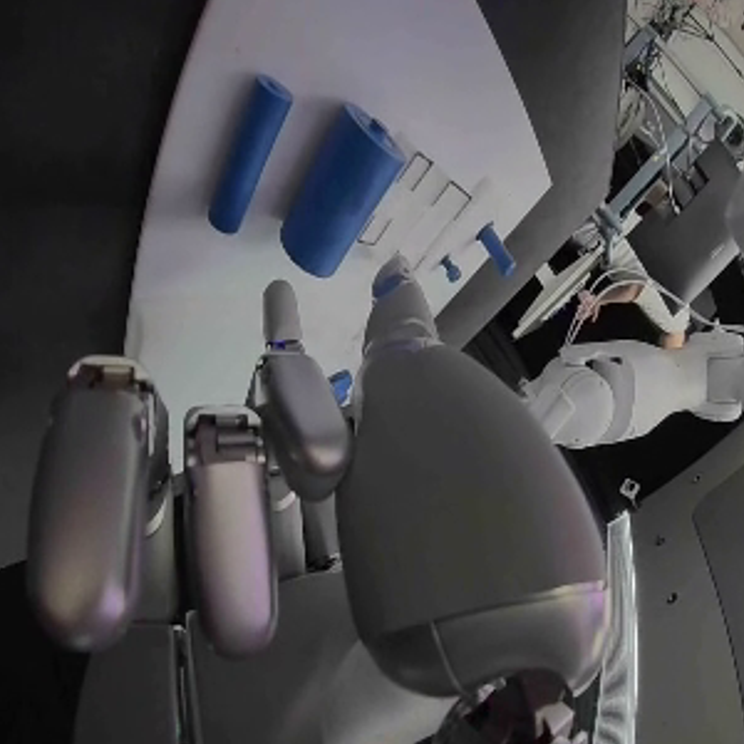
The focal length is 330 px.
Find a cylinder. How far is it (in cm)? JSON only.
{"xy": [358, 162], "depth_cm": 11.6}
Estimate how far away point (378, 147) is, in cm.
11.2
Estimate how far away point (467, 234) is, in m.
0.287
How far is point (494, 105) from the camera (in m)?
0.177
